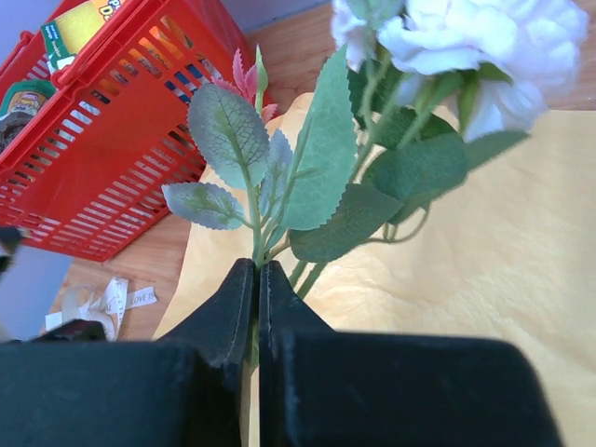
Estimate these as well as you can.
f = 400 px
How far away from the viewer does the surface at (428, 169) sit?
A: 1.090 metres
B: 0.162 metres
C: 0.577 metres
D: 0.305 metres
B
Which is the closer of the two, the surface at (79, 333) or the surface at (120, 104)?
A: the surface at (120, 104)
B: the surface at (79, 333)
B
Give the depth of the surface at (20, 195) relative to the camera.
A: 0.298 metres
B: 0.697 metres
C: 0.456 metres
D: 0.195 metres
C
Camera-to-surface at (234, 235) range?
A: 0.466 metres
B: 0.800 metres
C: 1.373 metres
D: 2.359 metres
A
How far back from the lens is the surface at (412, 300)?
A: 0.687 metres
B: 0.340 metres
B
